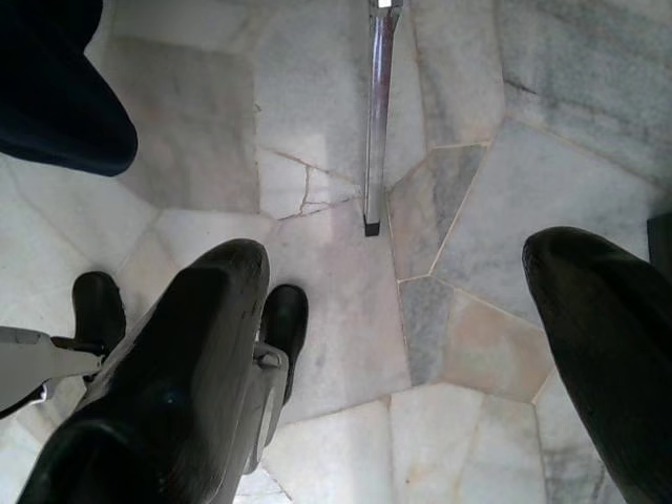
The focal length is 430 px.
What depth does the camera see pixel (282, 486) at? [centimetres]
Estimated at 68.3 cm.
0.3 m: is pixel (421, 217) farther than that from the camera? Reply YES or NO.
YES.
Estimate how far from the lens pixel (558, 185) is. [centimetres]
Depth: 69.2 cm.
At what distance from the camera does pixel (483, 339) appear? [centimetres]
I'd say 68.3 cm.
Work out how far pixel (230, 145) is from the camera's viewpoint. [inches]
Around 26.5 in.
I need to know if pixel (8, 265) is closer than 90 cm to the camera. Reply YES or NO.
YES.
